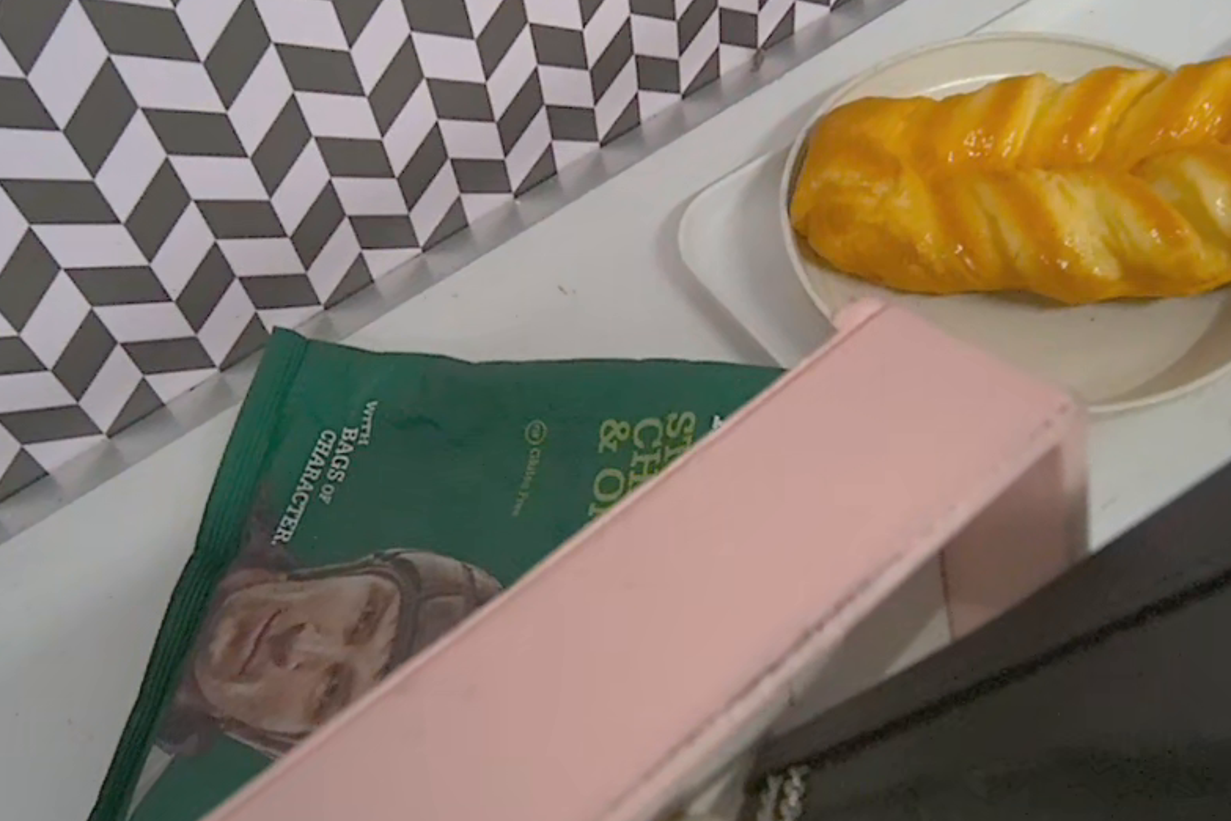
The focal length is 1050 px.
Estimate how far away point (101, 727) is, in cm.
35.8
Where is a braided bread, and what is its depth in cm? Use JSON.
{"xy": [1112, 187], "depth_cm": 37.5}
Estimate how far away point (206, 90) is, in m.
0.361
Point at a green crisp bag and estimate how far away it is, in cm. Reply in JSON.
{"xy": [411, 475], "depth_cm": 37.8}
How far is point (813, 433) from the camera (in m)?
0.112
